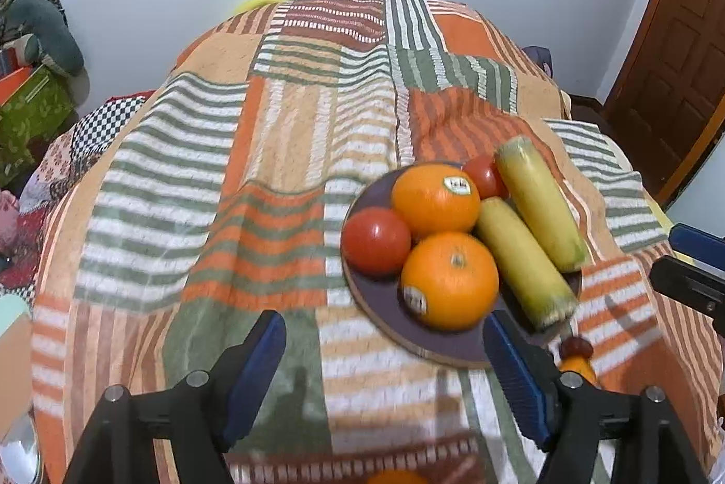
* **the red tomato @ 374,236 est. width:** 2 inches
* **which farther the red tomato @ 374,236 or the striped patchwork cloth @ 210,216:** the striped patchwork cloth
